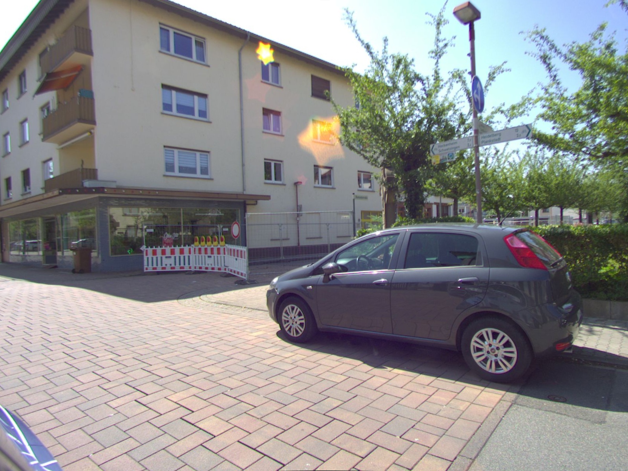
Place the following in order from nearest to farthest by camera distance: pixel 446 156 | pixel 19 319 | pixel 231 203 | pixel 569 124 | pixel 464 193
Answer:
pixel 569 124
pixel 446 156
pixel 19 319
pixel 464 193
pixel 231 203

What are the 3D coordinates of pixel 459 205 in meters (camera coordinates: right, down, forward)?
(5.48, -1.12, 14.57)

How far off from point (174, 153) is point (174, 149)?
180 mm

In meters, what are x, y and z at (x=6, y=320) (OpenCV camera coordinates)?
(-5.46, 1.46, 7.17)

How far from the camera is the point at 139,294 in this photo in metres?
10.1

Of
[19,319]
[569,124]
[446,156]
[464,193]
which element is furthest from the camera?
[464,193]

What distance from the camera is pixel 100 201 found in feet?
55.0

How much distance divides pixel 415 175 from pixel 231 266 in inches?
298

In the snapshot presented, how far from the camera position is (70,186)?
17.2 meters

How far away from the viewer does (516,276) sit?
3479 mm

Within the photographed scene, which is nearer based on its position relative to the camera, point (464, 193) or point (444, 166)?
point (444, 166)

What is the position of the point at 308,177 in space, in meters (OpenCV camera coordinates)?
(-0.33, -3.55, 24.58)

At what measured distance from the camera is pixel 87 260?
54.5ft

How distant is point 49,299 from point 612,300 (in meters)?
11.3

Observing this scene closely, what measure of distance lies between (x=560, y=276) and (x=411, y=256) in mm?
1411

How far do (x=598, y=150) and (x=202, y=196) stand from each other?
15391 millimetres

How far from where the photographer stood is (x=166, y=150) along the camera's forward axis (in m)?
18.8

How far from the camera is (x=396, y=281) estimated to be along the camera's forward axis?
4.16m

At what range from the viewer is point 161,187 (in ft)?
60.6

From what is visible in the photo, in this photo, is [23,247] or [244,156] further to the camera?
[23,247]

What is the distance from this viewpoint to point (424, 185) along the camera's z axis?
8.37m

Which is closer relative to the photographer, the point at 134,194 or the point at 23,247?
the point at 134,194

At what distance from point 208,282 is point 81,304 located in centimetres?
419
